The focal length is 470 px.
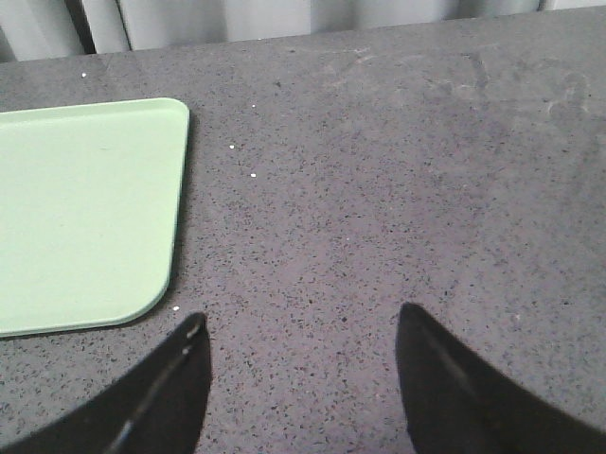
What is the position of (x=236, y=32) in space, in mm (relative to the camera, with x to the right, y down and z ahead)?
(-82, -237, 605)

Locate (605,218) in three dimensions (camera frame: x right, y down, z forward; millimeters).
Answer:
(235, 2, 362)

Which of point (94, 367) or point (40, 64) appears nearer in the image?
point (94, 367)

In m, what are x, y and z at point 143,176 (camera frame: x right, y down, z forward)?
(-0.141, -0.036, 0.422)

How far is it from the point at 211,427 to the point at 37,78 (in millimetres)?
477

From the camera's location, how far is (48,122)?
486mm

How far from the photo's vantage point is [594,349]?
291 mm

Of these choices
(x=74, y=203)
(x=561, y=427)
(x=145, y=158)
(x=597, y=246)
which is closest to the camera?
(x=561, y=427)

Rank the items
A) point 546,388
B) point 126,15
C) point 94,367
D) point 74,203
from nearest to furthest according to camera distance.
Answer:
point 546,388, point 94,367, point 74,203, point 126,15

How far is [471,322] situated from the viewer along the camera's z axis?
0.31m

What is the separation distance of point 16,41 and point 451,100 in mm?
525

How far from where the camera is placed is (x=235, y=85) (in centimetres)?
52.3

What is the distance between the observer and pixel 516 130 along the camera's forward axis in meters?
0.44

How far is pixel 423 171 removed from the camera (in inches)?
16.11

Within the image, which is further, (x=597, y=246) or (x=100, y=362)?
(x=597, y=246)

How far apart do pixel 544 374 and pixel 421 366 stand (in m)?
0.23

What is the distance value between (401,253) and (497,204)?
96 millimetres

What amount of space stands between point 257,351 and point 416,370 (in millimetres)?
218

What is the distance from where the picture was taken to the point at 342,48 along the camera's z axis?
0.57 meters

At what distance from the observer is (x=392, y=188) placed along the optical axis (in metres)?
0.40

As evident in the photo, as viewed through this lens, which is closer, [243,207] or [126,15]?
[243,207]

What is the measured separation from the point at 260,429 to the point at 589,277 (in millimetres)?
244

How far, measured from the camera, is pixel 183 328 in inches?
4.03
